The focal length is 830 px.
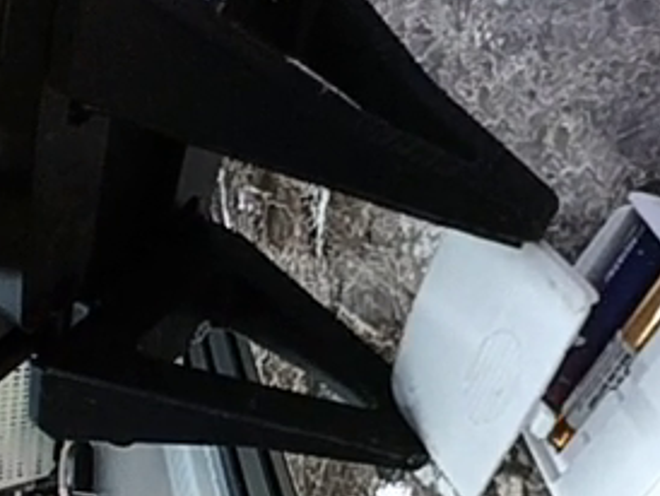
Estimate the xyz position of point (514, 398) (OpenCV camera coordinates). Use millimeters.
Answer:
(30, 24, 130)

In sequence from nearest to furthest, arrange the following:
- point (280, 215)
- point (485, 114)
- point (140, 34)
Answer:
point (140, 34) < point (485, 114) < point (280, 215)

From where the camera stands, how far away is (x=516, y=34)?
214mm

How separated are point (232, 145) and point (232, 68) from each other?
0.012 meters

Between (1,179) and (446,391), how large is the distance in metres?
0.086

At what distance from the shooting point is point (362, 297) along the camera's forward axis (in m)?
0.272

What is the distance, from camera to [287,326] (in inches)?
6.83

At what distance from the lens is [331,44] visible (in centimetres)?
14.5

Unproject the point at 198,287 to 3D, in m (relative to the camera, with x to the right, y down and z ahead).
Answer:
(-0.028, 0.008, 0.174)

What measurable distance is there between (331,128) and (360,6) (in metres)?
0.039

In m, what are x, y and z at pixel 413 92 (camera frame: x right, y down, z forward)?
(0.014, -0.026, 0.138)

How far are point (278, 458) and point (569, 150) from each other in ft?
0.614

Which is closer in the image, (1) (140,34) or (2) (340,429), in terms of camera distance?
(1) (140,34)

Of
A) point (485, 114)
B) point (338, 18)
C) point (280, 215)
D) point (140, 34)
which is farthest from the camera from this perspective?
point (280, 215)

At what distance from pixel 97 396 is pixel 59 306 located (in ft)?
0.062

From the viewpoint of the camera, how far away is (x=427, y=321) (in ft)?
0.486

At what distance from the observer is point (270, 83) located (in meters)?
0.115

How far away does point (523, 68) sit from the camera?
209 mm

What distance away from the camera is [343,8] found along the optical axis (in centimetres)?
14.4

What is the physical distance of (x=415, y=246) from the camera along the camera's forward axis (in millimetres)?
245

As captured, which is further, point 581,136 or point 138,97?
point 581,136

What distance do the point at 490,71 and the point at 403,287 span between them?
0.070 metres

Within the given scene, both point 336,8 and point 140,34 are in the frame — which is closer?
point 140,34
